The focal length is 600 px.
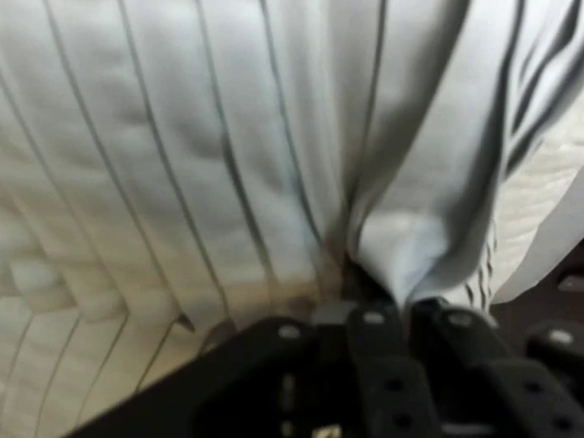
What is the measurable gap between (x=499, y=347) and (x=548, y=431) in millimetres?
30

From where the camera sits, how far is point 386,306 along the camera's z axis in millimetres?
132

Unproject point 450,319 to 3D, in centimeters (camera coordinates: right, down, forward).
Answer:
(3.3, 2.1, 12.8)

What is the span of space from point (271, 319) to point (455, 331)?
0.037m

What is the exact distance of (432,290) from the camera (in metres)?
0.147

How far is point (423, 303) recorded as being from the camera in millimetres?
140

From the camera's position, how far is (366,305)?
13.3 centimetres

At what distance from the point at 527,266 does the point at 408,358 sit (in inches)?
23.01

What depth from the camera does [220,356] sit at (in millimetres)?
111

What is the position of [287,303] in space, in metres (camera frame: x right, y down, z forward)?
(-0.001, 0.025, 0.175)

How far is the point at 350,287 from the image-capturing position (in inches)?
6.12

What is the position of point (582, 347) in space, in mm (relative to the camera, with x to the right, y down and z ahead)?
(56, 25, 118)

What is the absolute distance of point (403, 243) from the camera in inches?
5.89

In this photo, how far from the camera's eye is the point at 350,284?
0.156 meters

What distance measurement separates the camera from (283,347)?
0.114 metres

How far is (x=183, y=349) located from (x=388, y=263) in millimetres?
72
